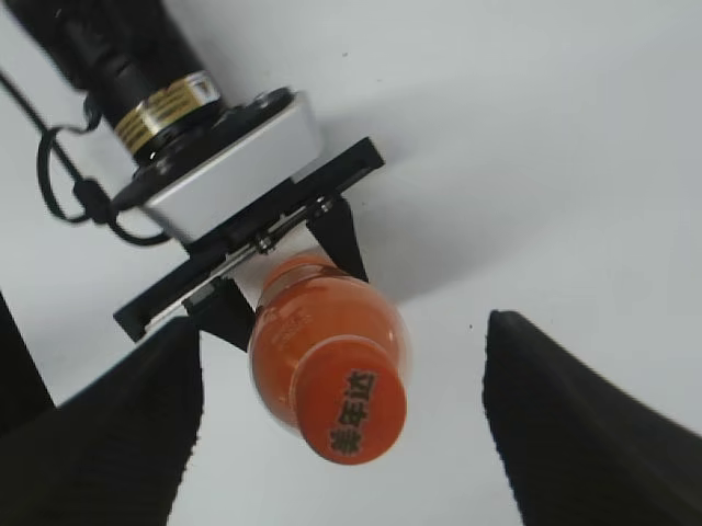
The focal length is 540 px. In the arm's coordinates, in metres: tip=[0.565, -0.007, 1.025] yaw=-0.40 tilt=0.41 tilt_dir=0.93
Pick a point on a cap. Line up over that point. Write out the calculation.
Cap: pixel (351, 400)
Spot straight below the gripper: (341, 341)
Gap right in the image: about 0.001 m
Gap up in the image: about -0.013 m
Image right, in the arm's axes = (cos(yaw), sin(yaw)) = (cos(-0.40), sin(-0.40)) = (0.921, -0.389)
Image up, in the arm's axes = (-sin(yaw), cos(yaw)) = (0.389, 0.921)
Move = gap right * image right + gap up * image up = 0.001 * (0.921, -0.389) + (-0.013) * (0.389, 0.921) = (-0.004, -0.012) m
Target = tip + move = (0.565, -0.007) + (-0.004, -0.012) = (0.561, -0.019) m
Distance to move = sqrt((-0.004)^2 + (-0.012)^2) = 0.013 m
Lined up already (within 0.02 m)? 0.013 < 0.02, so yes
